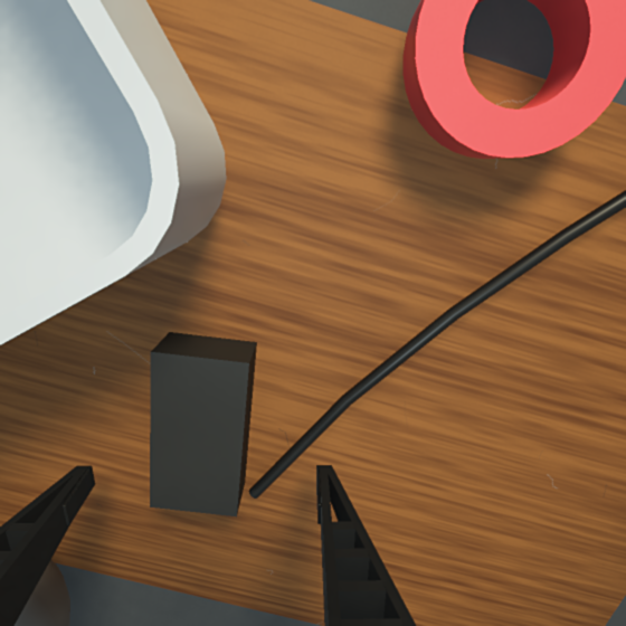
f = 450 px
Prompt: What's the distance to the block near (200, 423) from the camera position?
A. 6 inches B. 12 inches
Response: A

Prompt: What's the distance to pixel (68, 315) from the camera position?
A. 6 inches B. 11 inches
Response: A

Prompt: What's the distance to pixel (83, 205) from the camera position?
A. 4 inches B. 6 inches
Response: B

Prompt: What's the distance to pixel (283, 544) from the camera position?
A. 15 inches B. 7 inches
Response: B

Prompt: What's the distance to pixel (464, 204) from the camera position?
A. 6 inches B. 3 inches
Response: A

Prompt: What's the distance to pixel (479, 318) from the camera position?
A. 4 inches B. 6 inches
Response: B

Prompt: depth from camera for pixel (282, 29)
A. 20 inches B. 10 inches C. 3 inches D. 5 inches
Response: D

